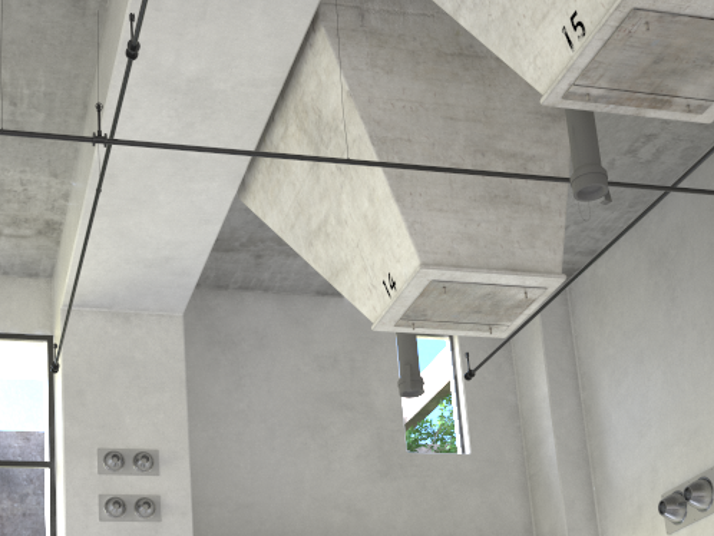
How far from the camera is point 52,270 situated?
15073 millimetres

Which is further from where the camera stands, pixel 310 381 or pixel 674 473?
pixel 310 381

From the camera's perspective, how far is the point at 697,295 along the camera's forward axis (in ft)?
45.4

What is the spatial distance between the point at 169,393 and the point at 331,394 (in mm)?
2376

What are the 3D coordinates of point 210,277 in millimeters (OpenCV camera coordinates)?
(-1795, 113, 15608)

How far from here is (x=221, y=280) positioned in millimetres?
15708

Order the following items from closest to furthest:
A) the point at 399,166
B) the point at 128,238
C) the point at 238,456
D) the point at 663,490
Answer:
the point at 399,166
the point at 128,238
the point at 663,490
the point at 238,456

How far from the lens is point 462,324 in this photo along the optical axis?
10.6m

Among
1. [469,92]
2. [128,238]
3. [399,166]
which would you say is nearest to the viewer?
[399,166]

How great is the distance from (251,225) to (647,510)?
18.1 ft

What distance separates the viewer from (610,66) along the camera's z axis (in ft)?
25.8

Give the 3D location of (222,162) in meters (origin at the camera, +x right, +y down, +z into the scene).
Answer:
(-1.24, -0.94, 11.95)

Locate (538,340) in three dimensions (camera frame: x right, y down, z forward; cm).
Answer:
(228, 92, 1622)

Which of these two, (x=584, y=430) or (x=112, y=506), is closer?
(x=112, y=506)

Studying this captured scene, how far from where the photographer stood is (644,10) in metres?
7.44

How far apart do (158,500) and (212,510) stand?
1.13m

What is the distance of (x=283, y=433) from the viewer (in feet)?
50.1

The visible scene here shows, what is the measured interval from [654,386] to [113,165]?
6.53 m

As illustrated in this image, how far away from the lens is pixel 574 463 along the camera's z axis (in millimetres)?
15453

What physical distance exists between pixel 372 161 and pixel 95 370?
5.65m

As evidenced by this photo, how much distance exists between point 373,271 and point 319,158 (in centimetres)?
129

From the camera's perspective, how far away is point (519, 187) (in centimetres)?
1032

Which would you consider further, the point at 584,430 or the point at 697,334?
the point at 584,430
